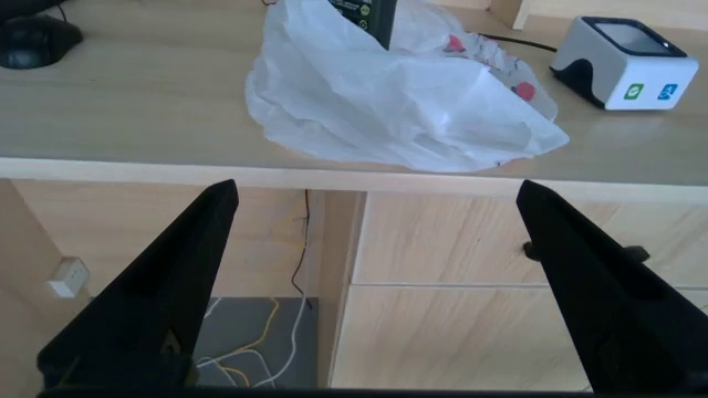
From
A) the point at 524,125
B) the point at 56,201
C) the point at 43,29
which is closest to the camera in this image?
the point at 524,125

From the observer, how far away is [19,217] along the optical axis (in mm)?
830

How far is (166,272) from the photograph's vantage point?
87 millimetres

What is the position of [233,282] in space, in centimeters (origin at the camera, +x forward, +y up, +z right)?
(112.8, -23.9, -37.1)

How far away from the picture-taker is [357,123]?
0.257m

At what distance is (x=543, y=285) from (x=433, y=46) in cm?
30.3

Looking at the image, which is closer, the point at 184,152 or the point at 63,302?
the point at 184,152

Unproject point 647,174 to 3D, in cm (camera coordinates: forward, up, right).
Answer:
(30.4, 2.7, 25.0)

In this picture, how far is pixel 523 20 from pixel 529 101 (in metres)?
0.349

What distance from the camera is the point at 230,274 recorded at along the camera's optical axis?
109.6cm

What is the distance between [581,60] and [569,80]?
0.025 meters

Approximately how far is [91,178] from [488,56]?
393mm

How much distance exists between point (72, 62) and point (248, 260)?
2.493 feet

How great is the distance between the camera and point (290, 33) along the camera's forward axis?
0.247 m

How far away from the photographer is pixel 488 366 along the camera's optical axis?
0.551 meters

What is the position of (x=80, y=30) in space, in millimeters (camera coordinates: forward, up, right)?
(393, 193, -299)

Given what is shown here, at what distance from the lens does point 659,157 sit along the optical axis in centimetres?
32.8

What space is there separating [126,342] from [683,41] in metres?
0.940

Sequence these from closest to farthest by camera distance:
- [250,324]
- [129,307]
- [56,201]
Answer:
1. [129,307]
2. [56,201]
3. [250,324]

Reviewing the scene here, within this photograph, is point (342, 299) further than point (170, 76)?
Yes

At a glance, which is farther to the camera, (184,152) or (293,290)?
(293,290)

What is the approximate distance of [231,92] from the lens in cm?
33.8

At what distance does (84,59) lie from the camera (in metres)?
0.362
